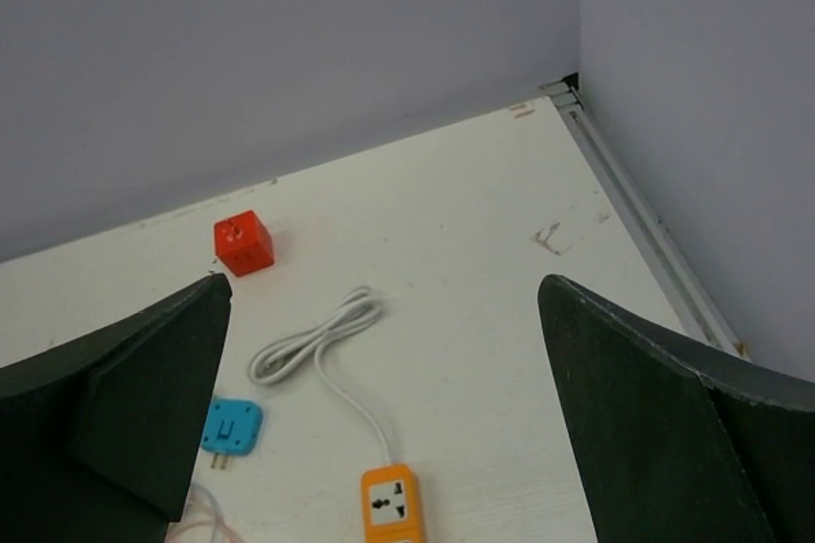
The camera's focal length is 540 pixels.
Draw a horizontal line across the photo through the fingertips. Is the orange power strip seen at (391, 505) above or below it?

below

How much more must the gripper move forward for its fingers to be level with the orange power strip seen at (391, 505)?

~30 millimeters

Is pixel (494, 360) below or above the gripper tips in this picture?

below

